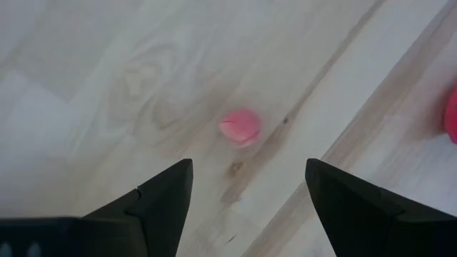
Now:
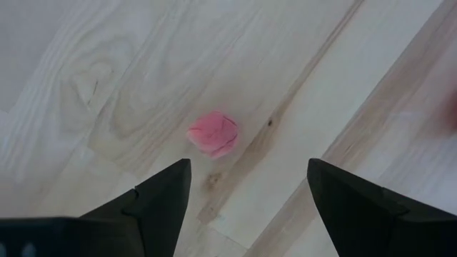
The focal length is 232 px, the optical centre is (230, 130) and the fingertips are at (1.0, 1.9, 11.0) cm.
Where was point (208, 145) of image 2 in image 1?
[237, 135]
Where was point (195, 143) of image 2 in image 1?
[225, 134]
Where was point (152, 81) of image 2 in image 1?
[190, 82]
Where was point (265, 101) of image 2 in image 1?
[283, 102]
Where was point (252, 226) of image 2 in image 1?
[267, 209]
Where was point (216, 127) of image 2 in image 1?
[245, 121]
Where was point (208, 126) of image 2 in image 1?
[238, 119]
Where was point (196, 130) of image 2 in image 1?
[227, 122]
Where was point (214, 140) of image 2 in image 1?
[242, 131]
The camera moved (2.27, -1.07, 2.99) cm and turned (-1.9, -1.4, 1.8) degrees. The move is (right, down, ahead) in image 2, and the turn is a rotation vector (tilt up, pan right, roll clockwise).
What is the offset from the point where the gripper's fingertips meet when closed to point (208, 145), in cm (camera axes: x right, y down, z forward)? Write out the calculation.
Match in image 1: (237, 135)
Lens distortion: small
Corrected for the turn = (237, 135) rotated by (1.9, 1.4, -1.8) degrees = (243, 127)
Shift in x = 243 - 208 = 35 px
Pixels from centre = 243 - 230 = 13 px
Depth = (focal length * move right - pixels from centre * move ahead) / shift = (232 * 2.27 - 13 * 2.99) / 35 = (526.64 - 38.87) / 35 = 487.77 / 35 = 13.9 cm
Right of the camera = (x - centre x) * depth / focal length = (208 - 230) * 13.9 / 232 = -1.3 cm
Down from the camera = (y - centre y) * depth / focal length = (145 - 130) * 13.9 / 232 = 0.9 cm
Offset = (right, down, depth) - fingertips = (-1.3, 0.9, 13.9) - (1.0, 1.9, 11.0) = (-2.3, -1.0, 2.9) cm
Would closing now pinch that exact spot? no
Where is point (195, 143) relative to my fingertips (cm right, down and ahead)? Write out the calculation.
Match in image 1: (225, 134)
Lens distortion: small
Corrected for the turn = (225, 134) rotated by (1.9, 1.4, -1.8) degrees = (231, 126)
Shift in x = 231 - 195 = 36 px
Pixels from centre = 231 - 230 = 1 px
Depth = (focal length * move right - pixels from centre * move ahead) / shift = (232 * 2.27 - 1 * 2.99) / 36 = (526.64 - 2.99) / 36 = 523.65 / 36 = 14.5 cm
Right of the camera = (x - centre x) * depth / focal length = (195 - 230) * 14.5 / 232 = -2.2 cm
Down from the camera = (y - centre y) * depth / focal length = (143 - 130) * 14.5 / 232 = 0.8 cm
Offset = (right, down, depth) - fingertips = (-2.2, 0.8, 14.5) - (1.0, 1.9, 11.0) = (-3.2, -1.1, 3.5) cm
Would closing now pinch that exact spot? no
